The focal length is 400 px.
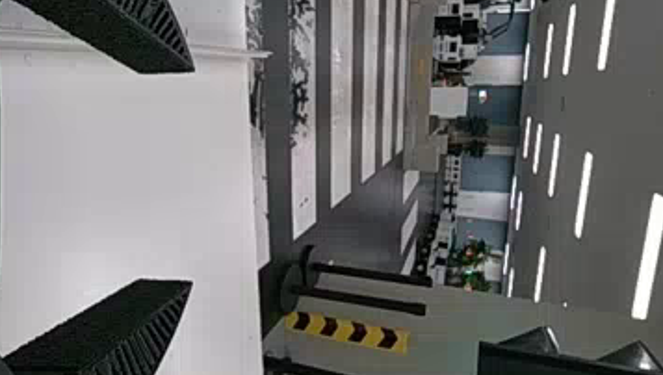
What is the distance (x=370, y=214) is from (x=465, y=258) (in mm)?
6500

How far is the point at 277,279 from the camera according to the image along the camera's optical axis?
2.513m

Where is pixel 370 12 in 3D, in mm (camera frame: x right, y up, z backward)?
(390, 1759, -3966)

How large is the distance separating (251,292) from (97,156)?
37.6cm

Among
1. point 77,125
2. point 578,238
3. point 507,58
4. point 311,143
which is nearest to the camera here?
point 77,125

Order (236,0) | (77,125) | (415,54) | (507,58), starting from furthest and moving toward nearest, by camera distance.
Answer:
1. (507,58)
2. (415,54)
3. (236,0)
4. (77,125)

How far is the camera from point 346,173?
12.076 ft

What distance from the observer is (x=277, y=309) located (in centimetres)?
255.1

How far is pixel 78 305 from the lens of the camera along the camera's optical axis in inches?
14.93

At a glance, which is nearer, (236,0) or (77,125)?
(77,125)

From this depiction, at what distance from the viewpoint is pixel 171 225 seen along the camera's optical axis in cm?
48.7

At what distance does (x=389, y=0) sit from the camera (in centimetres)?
465.8

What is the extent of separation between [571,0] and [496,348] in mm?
8102

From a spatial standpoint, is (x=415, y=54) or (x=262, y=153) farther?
(x=415, y=54)

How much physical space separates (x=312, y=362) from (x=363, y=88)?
2.509 metres

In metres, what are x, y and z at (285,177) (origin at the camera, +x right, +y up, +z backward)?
(-0.283, 0.064, -2.473)

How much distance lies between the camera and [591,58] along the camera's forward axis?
5.899 m

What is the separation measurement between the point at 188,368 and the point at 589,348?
257.7 centimetres

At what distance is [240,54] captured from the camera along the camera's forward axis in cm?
55.3

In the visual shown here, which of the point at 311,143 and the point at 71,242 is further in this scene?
the point at 311,143

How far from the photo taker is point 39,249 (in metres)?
0.340

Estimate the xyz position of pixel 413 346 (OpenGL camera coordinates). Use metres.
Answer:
(0.486, -0.945, -2.410)

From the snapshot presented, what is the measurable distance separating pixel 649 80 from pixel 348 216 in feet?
10.687
